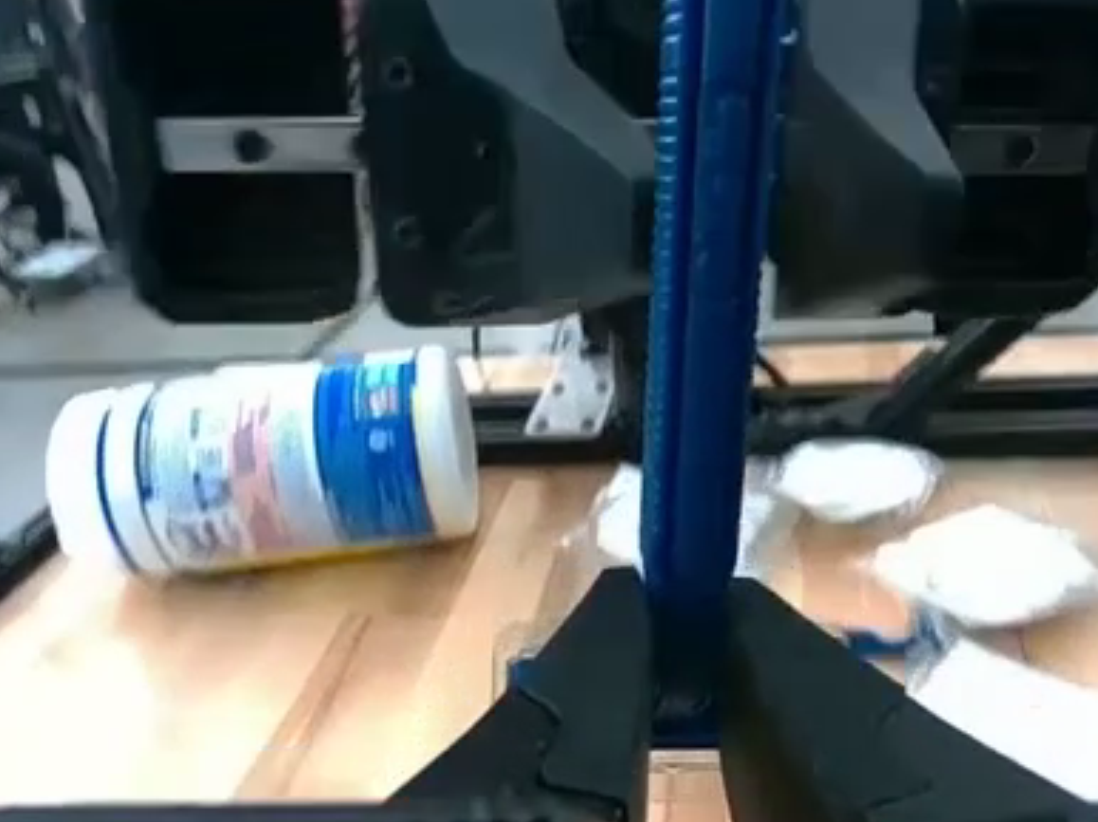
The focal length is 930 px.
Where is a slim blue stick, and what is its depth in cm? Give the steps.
Pixel: (704, 302)
Endpoints: (649, 334), (754, 339)
Apparent size = sqrt((754 - 649)**2 + (339 - 334)**2) = 105 px
Actual size ~ 1.0 cm
Distance from the camera = focal length * actual size / apparent size = 930 * 1.0 / 105 = 8.9 cm
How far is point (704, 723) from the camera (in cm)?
9.6
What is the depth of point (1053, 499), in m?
0.49
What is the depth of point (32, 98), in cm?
375.2
